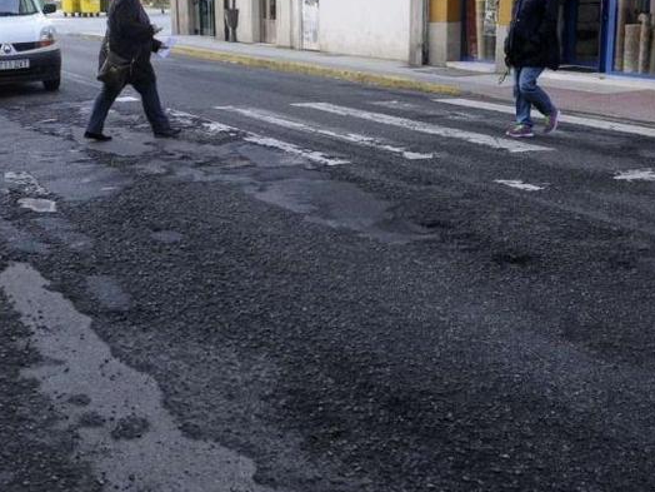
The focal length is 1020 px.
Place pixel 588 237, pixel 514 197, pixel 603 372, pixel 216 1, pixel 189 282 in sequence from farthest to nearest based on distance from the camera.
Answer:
pixel 216 1 > pixel 514 197 > pixel 588 237 > pixel 189 282 > pixel 603 372

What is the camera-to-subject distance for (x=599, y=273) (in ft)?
19.7

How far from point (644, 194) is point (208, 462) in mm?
5567

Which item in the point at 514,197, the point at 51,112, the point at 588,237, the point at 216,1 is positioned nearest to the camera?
the point at 588,237

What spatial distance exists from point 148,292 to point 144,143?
5.37 metres

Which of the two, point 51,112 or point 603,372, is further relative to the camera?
point 51,112

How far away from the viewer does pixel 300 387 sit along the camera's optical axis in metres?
4.32

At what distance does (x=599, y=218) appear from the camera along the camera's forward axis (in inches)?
290

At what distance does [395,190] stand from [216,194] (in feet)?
4.77

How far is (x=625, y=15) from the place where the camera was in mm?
16644

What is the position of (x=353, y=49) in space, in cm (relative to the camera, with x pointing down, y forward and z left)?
(-457, 2365, -59)

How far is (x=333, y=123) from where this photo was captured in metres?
12.3

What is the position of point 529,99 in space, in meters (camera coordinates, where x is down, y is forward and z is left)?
(-1.61, 11.30, -2.22)

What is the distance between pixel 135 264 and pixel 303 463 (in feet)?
9.26

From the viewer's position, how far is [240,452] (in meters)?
3.75

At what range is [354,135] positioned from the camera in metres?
11.2

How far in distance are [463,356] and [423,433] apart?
0.85 meters

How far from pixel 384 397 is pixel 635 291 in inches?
82.4

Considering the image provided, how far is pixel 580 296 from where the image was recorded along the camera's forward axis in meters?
5.58

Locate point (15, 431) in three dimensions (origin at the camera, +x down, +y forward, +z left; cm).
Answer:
(72, 392, 122)

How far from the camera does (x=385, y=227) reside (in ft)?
23.3

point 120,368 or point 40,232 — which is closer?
point 120,368

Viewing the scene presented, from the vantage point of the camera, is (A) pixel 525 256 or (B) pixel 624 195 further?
(B) pixel 624 195
